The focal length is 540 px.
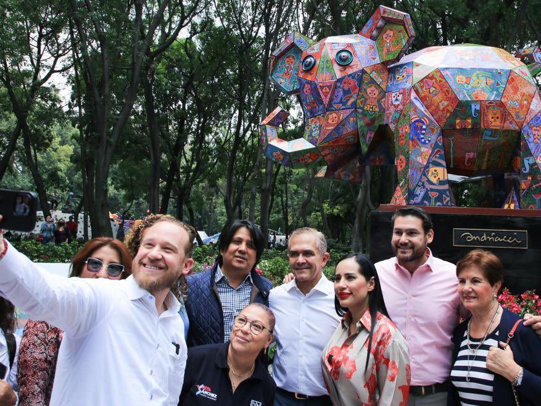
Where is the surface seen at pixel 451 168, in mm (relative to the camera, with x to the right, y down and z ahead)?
(2638, -507, 7923)

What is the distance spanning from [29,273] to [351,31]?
17.1 m

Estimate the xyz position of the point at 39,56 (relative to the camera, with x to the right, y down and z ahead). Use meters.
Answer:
(-7.57, -4.81, 17.52)

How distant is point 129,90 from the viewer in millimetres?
12175

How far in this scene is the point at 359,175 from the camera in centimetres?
1014

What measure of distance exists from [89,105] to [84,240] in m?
5.11

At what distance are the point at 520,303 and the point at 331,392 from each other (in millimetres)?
3390

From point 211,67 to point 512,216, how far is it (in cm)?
1453

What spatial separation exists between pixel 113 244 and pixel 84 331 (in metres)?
1.07

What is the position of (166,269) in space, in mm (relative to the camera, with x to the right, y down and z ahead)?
(-456, 295, 2366)

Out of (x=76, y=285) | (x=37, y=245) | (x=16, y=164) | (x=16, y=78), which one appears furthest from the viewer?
(x=16, y=164)

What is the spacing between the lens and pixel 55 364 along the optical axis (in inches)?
108

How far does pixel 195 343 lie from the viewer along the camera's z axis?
343 centimetres

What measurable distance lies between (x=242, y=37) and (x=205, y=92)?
3.35 meters

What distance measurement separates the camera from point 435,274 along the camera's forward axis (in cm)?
372

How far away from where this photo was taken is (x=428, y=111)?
7.38 meters

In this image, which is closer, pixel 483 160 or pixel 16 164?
pixel 483 160

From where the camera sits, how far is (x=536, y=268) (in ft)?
21.6

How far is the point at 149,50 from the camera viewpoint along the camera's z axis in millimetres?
15341

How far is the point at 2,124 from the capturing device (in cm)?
3146

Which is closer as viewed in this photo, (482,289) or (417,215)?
(482,289)

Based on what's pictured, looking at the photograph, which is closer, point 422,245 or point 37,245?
point 422,245

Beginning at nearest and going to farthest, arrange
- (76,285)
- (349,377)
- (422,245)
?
(76,285)
(349,377)
(422,245)
